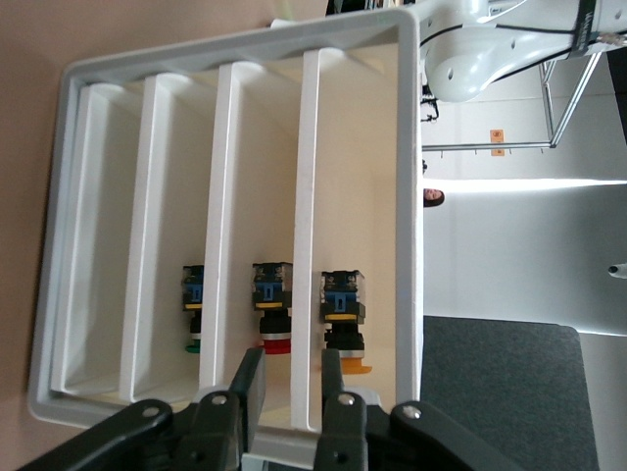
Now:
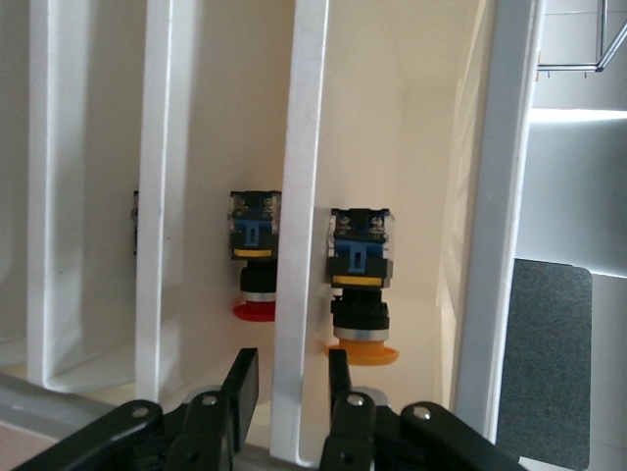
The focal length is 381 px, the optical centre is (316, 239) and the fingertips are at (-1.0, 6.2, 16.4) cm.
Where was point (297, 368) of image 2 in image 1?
[305, 380]
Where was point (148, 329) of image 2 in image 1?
[208, 359]
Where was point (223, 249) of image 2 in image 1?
[248, 304]
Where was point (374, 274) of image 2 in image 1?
[351, 312]
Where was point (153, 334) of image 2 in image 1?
[211, 359]
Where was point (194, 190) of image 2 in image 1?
[234, 264]
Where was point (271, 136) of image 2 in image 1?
[278, 225]
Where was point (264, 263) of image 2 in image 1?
[277, 312]
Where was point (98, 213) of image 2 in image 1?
[163, 282]
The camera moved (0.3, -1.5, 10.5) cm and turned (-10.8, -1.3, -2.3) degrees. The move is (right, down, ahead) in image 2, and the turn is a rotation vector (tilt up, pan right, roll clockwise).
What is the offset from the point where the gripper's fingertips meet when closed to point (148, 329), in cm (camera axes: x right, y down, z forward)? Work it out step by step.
In image 1: (208, 359)
Lens distortion: small
Corrected for the turn = (208, 359) rotated by (10.8, 1.3, 2.3) degrees = (218, 279)
Disparity in x = 218 - 148 = 70 px
Pixels from centre = 218 - 316 = -98 px
Depth = (focal length × move right - pixels from centre × move ahead) / disparity = (381 × 0.3 - (-98) × 10.5) / 70 = (114.3 - (-1029)) / 70 = 1143.3 / 70 = 16.3 cm
Right of the camera = (x - centre x) × depth / focal length = (148 - 316) × 16.3 / 381 = -7.2 cm
Down from the camera = (y - centre y) × depth / focal length = (329 - 239) × 16.3 / 381 = 3.9 cm
From the fingertips = (right, down, depth) - fingertips = (-7.2, 3.9, 16.3) - (-1.0, 6.2, 16.4) = (-6.2, -2.3, -0.1) cm
If I closed now, would that point be between the fingertips? no
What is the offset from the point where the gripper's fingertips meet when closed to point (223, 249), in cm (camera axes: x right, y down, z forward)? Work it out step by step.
In image 1: (248, 304)
Lens distortion: small
Corrected for the turn = (248, 304) rotated by (10.8, 1.3, 2.3) degrees = (257, 229)
Disparity in x = 257 - 223 = 34 px
Pixels from centre = 257 - 316 = -59 px
Depth = (focal length × move right - pixels from centre × move ahead) / disparity = (381 × 0.3 - (-59) × 10.5) / 34 = (114.3 - (-619.5)) / 34 = 733.8 / 34 = 21.6 cm
Right of the camera = (x - centre x) × depth / focal length = (223 - 316) × 21.6 / 381 = -5.3 cm
Down from the camera = (y - centre y) × depth / focal length = (249 - 239) × 21.6 / 381 = 0.6 cm
From the fingertips = (right, down, depth) - fingertips = (-5.3, 0.6, 21.6) - (-1.0, 6.2, 16.4) = (-4.3, -5.6, 5.2) cm
If I closed now, would that point be between the fingertips? no
